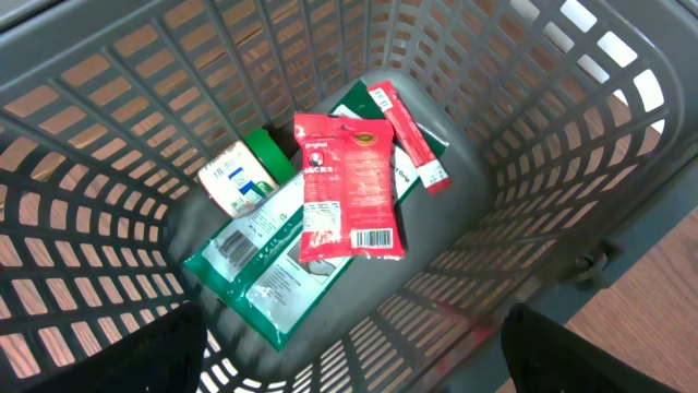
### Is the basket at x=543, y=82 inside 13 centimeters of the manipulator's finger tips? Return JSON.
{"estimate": false}

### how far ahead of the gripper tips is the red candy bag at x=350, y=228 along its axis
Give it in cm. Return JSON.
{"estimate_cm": 24.7}

